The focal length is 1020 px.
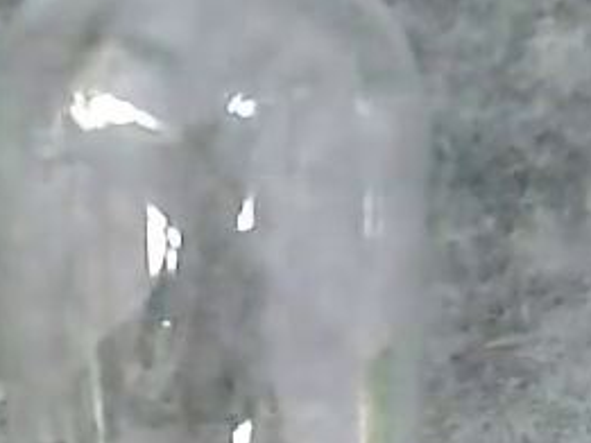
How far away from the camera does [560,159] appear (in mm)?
135

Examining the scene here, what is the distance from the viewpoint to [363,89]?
0.406 feet

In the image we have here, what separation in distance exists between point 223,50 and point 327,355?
1.56 inches

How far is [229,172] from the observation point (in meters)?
0.120

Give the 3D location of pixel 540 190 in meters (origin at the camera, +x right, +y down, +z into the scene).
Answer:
(0.032, -0.004, 0.135)

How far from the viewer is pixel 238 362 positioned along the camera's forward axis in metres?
0.125

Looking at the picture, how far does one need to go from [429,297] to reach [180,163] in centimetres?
3.8

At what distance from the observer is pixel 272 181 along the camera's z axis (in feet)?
0.400

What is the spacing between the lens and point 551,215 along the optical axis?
0.446 ft

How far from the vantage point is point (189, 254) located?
0.397ft

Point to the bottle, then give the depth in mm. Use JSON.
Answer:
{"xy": [209, 303], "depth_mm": 123}

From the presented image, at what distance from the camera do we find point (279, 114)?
121mm

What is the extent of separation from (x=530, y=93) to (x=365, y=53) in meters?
0.023

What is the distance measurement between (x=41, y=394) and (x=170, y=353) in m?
0.017

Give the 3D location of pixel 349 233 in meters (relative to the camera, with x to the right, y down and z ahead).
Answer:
(0.007, 0.002, 0.127)
